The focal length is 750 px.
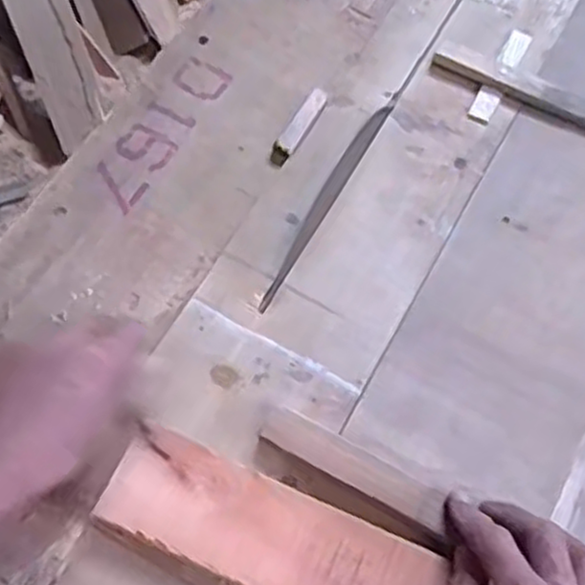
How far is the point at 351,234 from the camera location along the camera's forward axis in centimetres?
63.7

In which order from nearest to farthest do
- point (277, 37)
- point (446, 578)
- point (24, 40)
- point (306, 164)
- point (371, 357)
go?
point (446, 578) < point (371, 357) < point (306, 164) < point (277, 37) < point (24, 40)

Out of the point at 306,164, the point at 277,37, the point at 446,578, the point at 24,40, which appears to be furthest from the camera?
the point at 24,40

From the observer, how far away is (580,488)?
54.4 centimetres

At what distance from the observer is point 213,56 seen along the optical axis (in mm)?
724

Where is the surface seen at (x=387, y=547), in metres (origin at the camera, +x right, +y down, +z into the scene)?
(0.064, 0.172, 0.503)

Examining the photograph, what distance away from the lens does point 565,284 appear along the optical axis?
61.7cm

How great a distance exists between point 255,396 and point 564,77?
1.363ft

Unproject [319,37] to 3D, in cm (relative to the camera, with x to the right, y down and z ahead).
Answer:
(2.6, -24.7, 73.9)

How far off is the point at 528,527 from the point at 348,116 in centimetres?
38.3

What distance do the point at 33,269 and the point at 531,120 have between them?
1.494 ft

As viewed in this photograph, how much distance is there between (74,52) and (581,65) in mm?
1085

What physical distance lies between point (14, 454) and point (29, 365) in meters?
0.05

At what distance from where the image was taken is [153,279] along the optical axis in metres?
0.62

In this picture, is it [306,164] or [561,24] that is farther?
[561,24]

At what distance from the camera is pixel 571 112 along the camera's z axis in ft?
2.24

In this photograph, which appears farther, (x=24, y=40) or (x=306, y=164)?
(x=24, y=40)

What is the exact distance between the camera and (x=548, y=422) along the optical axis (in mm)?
566

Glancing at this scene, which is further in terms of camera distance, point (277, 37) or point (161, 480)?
point (277, 37)

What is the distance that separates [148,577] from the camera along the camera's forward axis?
1.670ft

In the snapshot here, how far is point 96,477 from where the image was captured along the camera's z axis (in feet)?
1.74

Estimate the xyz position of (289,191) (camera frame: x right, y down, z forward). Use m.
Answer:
(-0.003, -0.087, 0.653)

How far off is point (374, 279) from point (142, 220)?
206 millimetres
